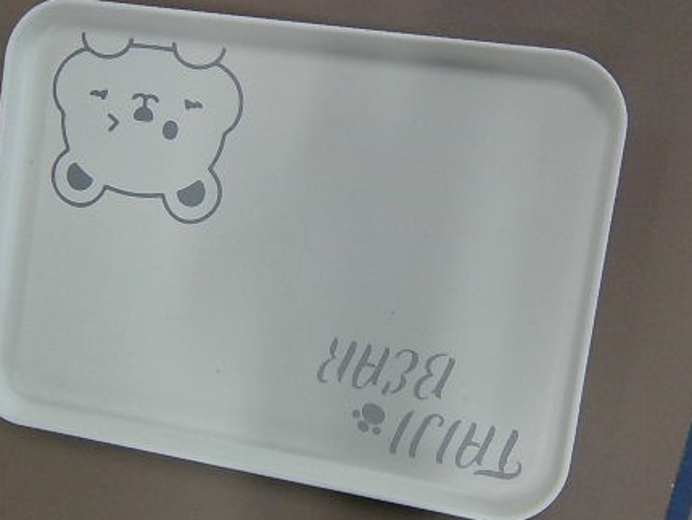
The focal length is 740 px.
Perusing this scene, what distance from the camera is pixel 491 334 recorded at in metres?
0.359

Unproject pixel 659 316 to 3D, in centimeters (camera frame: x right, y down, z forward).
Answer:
(14.5, 2.6, 34.8)

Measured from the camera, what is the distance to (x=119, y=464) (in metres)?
0.392

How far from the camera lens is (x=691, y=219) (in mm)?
344

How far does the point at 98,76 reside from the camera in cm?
38.3

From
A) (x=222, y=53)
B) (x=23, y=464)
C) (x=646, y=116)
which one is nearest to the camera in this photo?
(x=646, y=116)

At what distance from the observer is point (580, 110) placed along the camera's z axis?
347 mm

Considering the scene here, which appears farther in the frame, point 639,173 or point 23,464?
point 23,464

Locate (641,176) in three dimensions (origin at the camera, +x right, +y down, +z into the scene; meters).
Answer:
(0.137, -0.039, 0.347)

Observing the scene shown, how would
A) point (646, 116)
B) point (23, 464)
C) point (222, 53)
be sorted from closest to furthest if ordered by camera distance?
1. point (646, 116)
2. point (222, 53)
3. point (23, 464)

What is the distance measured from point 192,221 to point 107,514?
6.42 inches

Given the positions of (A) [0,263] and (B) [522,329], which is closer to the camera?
(B) [522,329]

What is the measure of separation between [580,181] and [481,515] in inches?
6.48

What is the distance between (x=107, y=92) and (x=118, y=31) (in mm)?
32

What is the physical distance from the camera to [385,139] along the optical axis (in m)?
0.363

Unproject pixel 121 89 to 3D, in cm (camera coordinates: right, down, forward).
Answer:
(-11.6, -8.8, 38.2)

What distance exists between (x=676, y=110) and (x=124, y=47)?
27.1 cm

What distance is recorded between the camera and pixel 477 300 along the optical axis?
0.359 m

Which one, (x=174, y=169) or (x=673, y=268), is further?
(x=174, y=169)

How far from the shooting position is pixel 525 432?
35.8 cm

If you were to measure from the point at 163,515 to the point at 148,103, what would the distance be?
215mm

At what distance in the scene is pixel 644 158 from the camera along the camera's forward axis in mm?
346

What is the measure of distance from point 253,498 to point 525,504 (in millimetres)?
135
